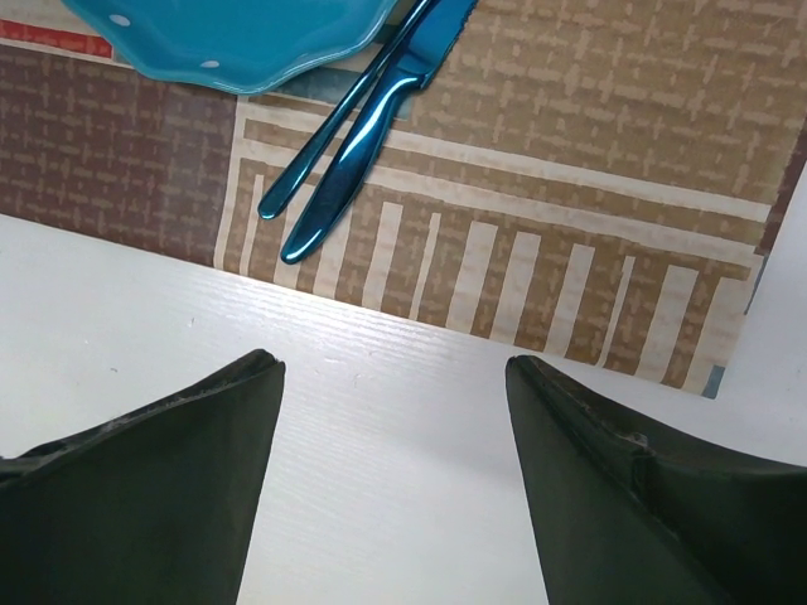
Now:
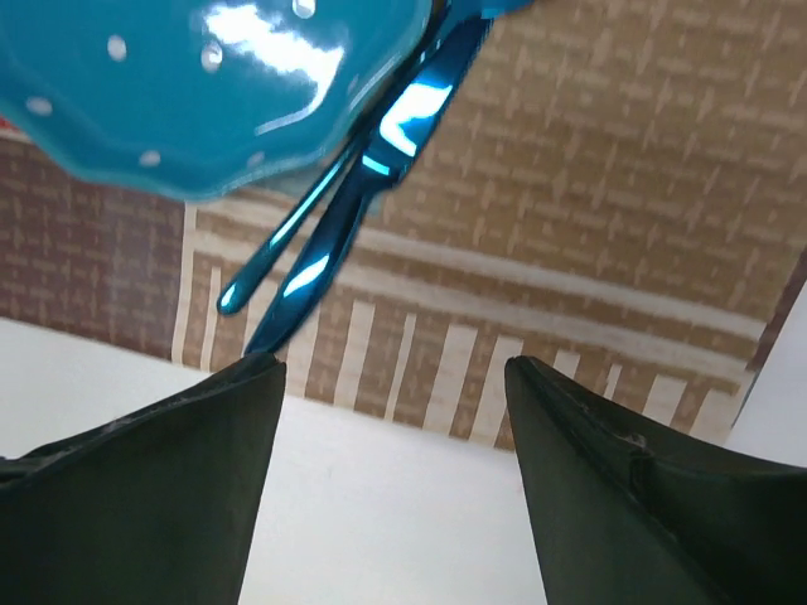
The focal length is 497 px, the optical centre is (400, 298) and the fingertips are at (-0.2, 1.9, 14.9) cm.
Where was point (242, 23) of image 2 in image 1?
out of view
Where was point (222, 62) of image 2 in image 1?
out of view
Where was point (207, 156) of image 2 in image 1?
[259, 60]
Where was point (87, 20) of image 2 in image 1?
out of view
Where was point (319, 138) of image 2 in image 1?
[357, 34]
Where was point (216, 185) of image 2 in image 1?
[266, 81]
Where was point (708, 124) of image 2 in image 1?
[704, 16]
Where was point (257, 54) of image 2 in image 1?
out of view
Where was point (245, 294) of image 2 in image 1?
[284, 199]
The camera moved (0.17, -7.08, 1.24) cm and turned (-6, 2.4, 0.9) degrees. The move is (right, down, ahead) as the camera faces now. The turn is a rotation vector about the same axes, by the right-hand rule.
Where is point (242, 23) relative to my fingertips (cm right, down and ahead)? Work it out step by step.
In image 1: out of view, so can't triangulate
Estimated depth ≈ 17.5 cm
Right of the camera = (x − centre x) × depth / focal length = (242 − 400) × 17.5 / 497 = -5.6 cm
Down from the camera = (y − centre y) × depth / focal length = (23 − 298) × 17.5 / 497 = -9.7 cm
From the fingertips = (right, down, depth) − fingertips = (-5.6, -9.7, 17.5) − (-0.2, 1.9, 14.9) = (-5.4, -11.6, 2.6) cm
Would the fingertips close on that exact spot? no
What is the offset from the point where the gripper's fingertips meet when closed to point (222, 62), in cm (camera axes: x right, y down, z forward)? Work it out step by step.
In image 1: out of view, so can't triangulate
Estimated depth ≈ 18.0 cm
Right of the camera ≈ -6.5 cm
Down from the camera ≈ -8.7 cm
From the fingertips = (right, down, depth) − fingertips = (-6.5, -8.7, 18.0) − (-0.2, 1.9, 14.9) = (-6.3, -10.6, 3.1) cm
Would the fingertips close on that exact spot? no
